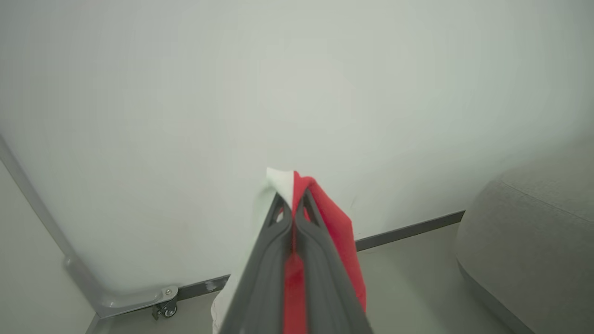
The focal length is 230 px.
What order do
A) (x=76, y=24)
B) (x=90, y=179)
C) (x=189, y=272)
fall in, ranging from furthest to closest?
1. (x=189, y=272)
2. (x=90, y=179)
3. (x=76, y=24)

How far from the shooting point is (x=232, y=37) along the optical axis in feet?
1.540

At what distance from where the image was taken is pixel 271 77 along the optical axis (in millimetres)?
514

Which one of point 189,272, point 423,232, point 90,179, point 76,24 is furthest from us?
point 423,232

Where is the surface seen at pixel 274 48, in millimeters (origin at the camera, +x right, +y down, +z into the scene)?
(-51, -284, 493)

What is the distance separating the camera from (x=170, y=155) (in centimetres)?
53.0

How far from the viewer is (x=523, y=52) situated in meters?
0.609

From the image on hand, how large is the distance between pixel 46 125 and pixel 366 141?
751 mm

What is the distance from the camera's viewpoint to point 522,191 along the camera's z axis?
0.397 meters

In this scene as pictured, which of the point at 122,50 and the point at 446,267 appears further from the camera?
the point at 446,267

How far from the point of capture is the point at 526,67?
0.632 metres

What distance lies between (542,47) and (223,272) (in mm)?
1165

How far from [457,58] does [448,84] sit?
0.068 meters

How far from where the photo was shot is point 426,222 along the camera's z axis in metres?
0.796

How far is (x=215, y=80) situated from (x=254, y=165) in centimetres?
21.7

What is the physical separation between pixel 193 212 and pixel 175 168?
0.128 metres

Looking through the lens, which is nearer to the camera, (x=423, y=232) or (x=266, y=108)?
(x=266, y=108)

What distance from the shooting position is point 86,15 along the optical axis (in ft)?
1.321

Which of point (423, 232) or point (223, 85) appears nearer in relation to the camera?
point (223, 85)

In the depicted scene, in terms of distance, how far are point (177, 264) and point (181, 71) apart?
516 millimetres

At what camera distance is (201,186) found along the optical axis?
0.573m

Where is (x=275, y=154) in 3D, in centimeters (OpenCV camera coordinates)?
(-5.5, -5.8, 58.3)

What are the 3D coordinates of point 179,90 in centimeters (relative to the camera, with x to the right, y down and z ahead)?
(-25.8, -18.9, 48.5)
